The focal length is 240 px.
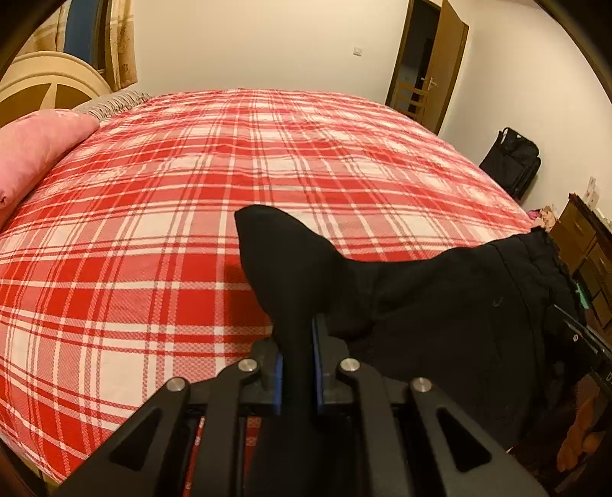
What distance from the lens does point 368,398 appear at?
0.061 metres

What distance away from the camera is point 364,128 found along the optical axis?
59.6cm

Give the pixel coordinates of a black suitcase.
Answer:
(512,160)

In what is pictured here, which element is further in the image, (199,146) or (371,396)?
(199,146)

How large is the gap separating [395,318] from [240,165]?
0.312m

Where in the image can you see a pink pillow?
[34, 153]

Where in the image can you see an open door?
(432, 64)

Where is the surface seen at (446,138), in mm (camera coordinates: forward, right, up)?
(2190, 1823, 1513)

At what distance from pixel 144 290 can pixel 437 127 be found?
320.1 cm

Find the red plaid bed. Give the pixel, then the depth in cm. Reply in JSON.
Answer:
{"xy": [191, 191], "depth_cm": 27.4}

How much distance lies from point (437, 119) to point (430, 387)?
3.130m

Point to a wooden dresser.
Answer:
(585, 244)

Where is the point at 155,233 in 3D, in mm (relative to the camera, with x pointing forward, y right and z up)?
(215, -153, 29)

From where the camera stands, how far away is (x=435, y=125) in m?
2.152

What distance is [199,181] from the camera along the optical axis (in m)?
0.293

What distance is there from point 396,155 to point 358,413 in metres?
0.548

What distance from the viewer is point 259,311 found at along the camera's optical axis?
7.09 inches

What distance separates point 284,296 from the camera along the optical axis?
12.7 centimetres

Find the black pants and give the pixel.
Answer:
(439,302)

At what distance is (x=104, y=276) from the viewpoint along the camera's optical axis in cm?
16.8

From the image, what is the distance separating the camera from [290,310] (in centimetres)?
12.1

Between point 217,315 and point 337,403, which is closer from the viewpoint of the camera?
point 337,403

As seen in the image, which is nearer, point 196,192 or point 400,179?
point 196,192
